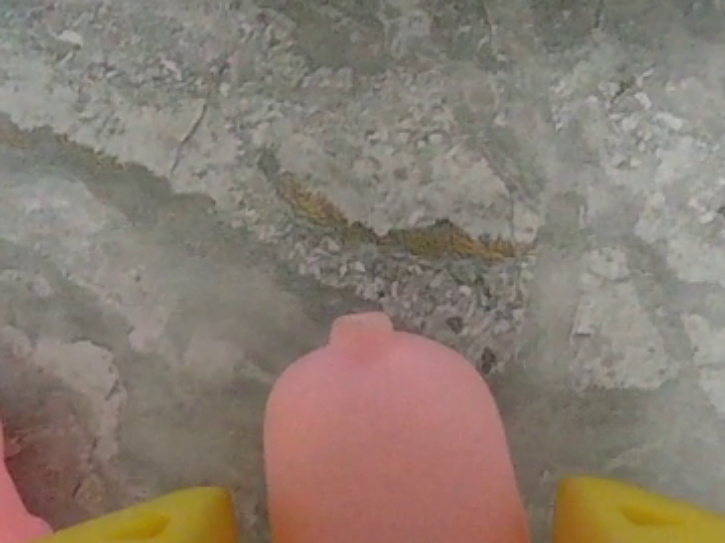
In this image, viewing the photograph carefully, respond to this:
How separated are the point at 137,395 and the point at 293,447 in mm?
33

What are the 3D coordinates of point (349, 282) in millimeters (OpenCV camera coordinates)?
(-2, 1, 111)

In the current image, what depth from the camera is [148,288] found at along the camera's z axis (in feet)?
0.369

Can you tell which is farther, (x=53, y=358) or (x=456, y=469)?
(x=53, y=358)

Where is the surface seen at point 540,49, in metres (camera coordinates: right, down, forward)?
(0.025, -0.031, 0.108)

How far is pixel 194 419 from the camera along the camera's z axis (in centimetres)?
11.2

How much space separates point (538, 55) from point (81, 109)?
66 mm

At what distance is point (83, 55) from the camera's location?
0.112 metres

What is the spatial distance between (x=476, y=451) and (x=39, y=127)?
7.6 centimetres

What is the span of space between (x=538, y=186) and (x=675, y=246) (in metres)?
0.021

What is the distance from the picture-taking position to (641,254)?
0.355ft

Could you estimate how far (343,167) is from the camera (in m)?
0.110

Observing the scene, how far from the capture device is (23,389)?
11.4 centimetres

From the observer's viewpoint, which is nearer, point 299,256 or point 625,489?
point 625,489

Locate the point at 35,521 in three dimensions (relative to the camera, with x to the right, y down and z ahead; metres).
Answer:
(-0.043, 0.033, 0.106)

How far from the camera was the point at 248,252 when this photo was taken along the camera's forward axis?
0.111 m

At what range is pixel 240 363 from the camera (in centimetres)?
11.2

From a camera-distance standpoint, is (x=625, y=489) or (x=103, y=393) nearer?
(x=625, y=489)

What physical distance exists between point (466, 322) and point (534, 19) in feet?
0.144

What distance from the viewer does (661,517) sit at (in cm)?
8.1
